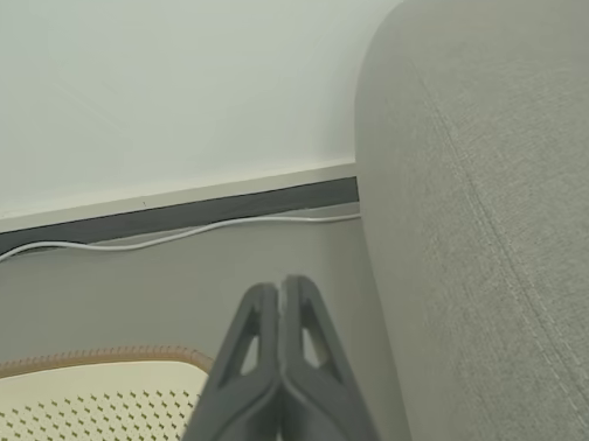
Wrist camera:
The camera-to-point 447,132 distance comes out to 13.9 inches.
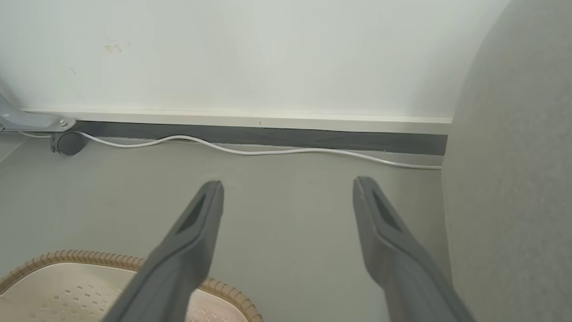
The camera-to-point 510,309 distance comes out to 6.8 inches.
